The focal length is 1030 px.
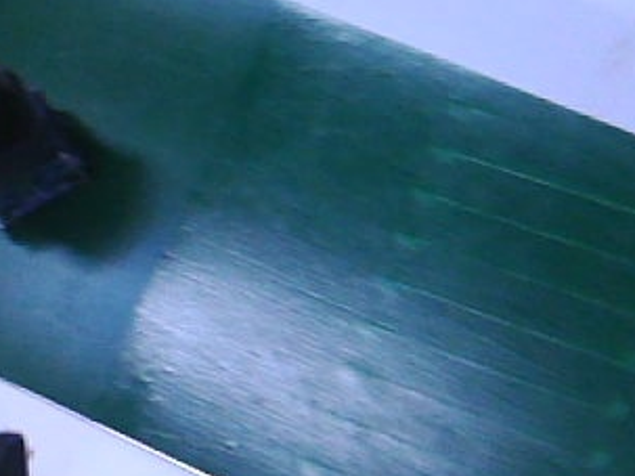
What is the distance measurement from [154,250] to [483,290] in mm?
101

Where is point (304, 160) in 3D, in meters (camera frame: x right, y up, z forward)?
(-0.004, 0.024, 0.319)

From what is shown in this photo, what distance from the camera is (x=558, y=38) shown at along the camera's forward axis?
1.304ft

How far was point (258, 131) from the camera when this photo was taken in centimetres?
32.3

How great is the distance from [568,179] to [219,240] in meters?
0.11

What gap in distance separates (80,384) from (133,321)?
24 millimetres

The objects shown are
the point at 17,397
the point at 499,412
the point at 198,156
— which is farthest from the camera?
the point at 17,397

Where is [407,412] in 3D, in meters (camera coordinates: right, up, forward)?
(0.026, -0.050, 0.298)

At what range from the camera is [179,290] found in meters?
0.31

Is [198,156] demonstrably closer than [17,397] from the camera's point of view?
Yes

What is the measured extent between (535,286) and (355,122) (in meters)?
0.07

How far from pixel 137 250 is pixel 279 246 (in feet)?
0.14

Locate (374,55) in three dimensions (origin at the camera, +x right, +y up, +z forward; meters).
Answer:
(0.018, 0.058, 0.325)

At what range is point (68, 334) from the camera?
314 mm

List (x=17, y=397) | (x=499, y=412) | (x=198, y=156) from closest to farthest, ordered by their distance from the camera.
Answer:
1. (x=499, y=412)
2. (x=198, y=156)
3. (x=17, y=397)

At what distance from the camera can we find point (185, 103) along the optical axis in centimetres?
32.8

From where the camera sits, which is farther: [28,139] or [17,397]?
[17,397]

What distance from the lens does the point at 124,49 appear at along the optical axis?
335mm

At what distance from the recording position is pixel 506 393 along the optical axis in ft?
0.97

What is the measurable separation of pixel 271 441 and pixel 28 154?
0.356 ft

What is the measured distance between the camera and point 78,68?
13.19 inches

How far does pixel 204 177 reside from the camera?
0.32 metres
